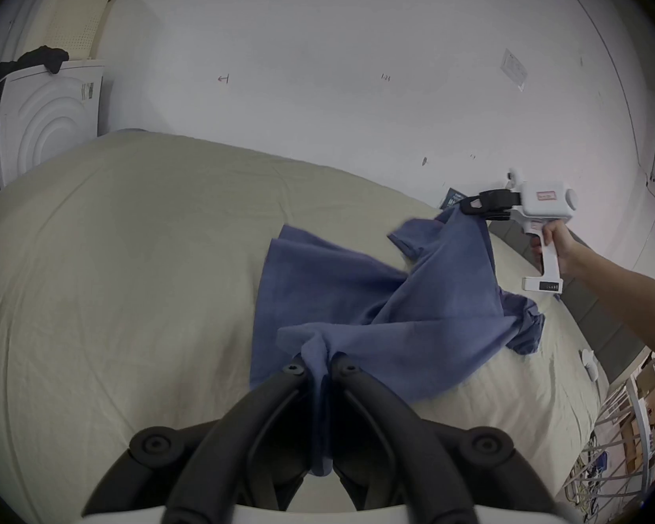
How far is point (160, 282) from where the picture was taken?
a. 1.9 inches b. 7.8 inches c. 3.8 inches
b
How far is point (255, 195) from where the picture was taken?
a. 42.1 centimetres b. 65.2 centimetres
a
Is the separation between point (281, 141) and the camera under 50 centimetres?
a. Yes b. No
b
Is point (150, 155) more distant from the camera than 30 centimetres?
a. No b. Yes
b
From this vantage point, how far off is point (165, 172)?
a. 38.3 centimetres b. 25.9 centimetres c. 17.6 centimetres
a
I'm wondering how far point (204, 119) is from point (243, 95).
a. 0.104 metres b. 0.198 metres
b
